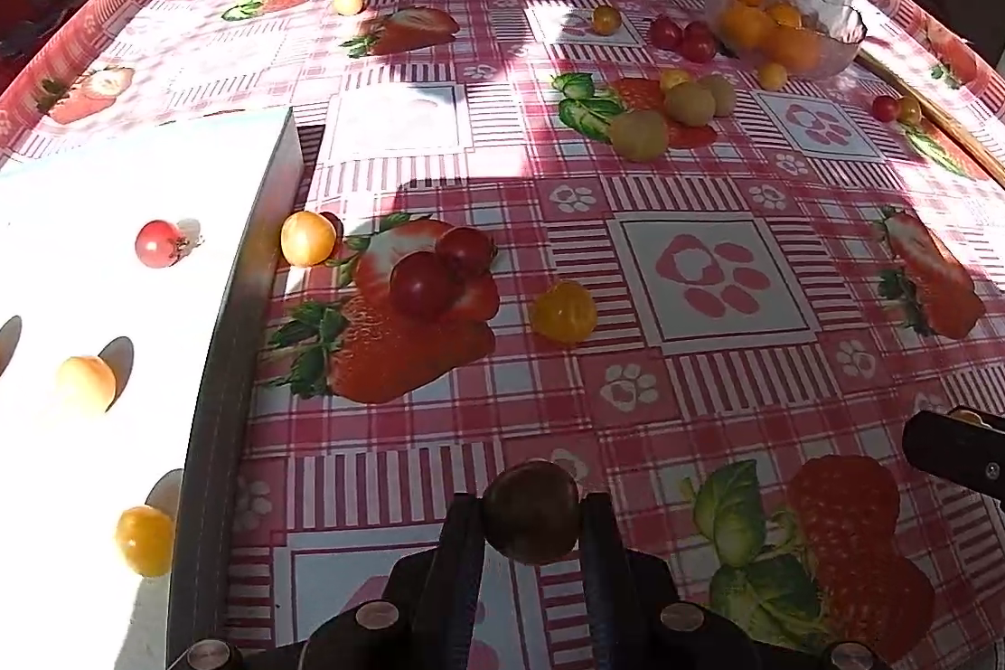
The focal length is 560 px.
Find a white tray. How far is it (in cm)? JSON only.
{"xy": [229, 373], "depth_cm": 15.0}
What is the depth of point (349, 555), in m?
0.145
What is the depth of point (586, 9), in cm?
35.4
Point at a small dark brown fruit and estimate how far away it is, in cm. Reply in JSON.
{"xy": [531, 511], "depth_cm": 11.0}
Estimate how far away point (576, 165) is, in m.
0.243
